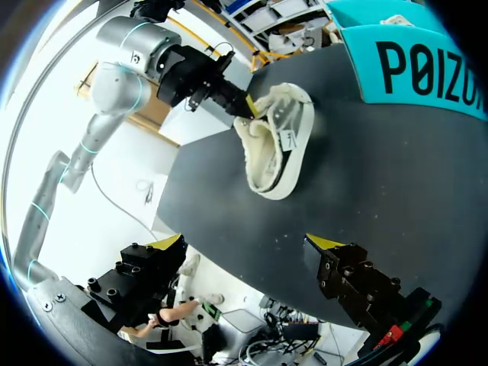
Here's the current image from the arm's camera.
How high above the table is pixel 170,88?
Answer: 23 cm
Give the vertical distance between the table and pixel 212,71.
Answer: 20 cm
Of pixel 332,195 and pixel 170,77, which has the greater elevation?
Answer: pixel 170,77
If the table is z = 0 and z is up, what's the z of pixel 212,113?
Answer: 8 cm
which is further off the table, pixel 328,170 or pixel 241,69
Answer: pixel 241,69
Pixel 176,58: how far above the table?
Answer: 26 cm
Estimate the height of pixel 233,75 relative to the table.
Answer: 8 cm
